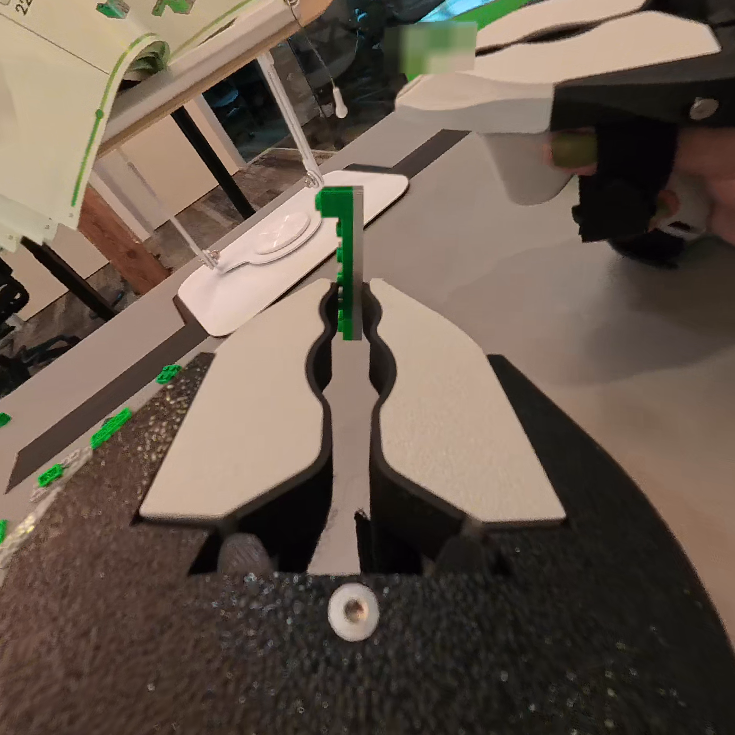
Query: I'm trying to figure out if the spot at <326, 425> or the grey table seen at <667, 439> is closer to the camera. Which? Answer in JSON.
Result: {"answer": "spot at <326, 425>"}
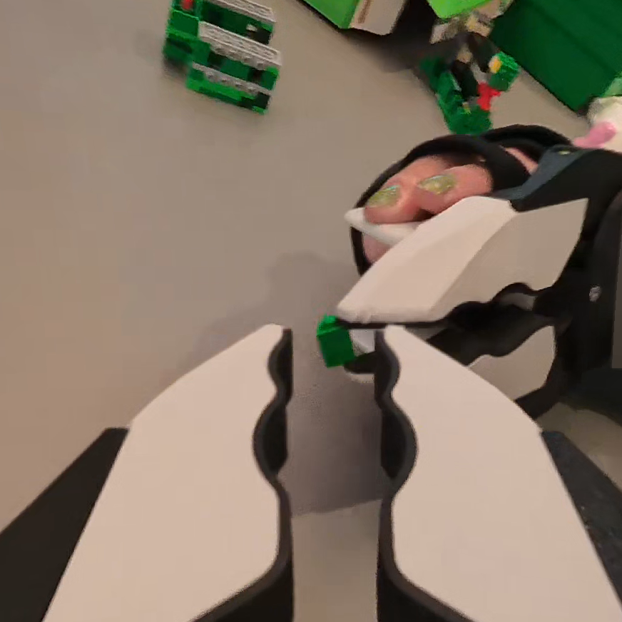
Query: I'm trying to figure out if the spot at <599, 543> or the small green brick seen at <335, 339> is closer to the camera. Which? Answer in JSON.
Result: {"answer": "spot at <599, 543>"}
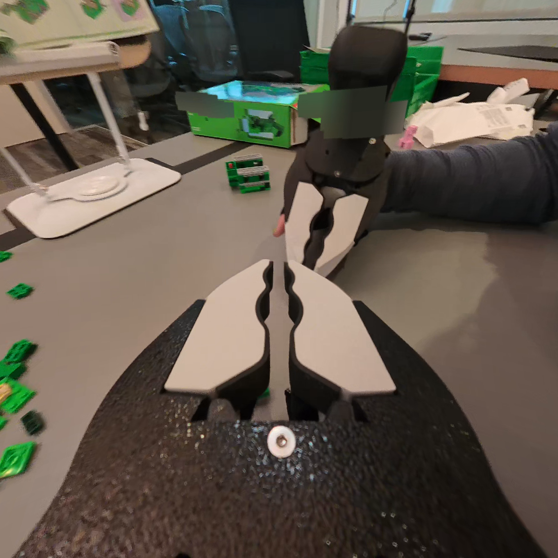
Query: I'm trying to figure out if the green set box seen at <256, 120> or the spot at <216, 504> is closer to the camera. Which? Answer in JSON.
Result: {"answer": "spot at <216, 504>"}
